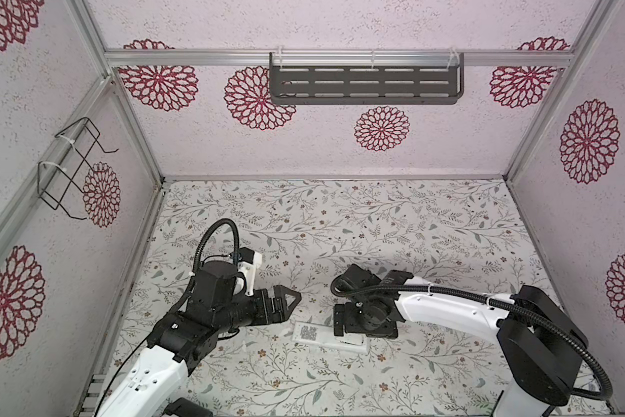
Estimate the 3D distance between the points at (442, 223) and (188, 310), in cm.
79.5
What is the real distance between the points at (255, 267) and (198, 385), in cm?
33.3
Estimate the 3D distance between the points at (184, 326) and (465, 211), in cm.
90.5
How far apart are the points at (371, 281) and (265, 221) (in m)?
0.505
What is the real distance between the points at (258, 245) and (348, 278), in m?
0.434
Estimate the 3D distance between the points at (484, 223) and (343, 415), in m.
0.685
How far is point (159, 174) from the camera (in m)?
1.245
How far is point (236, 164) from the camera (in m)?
1.228
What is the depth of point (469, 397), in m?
0.813
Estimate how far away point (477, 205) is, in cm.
117.0
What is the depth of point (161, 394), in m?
0.503
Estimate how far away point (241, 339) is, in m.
0.894
